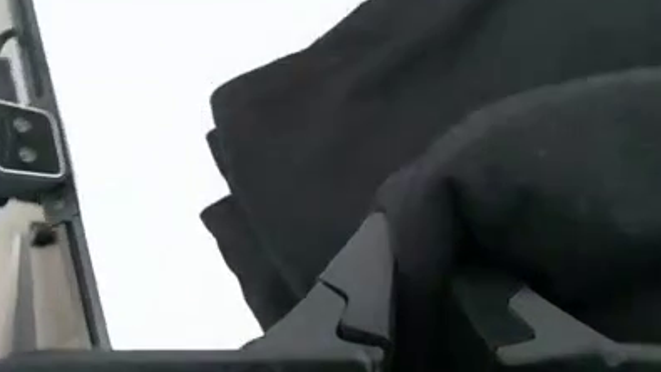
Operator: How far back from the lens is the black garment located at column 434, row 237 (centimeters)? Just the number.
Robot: 8.6
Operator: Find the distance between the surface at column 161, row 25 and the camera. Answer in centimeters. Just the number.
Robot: 31.8
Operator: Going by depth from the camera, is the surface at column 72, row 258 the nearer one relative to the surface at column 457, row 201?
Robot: nope
